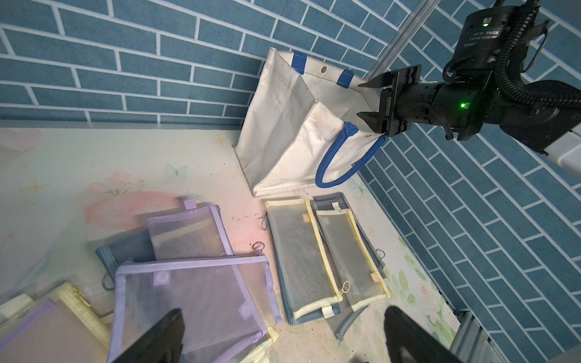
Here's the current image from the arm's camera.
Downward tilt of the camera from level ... 42°
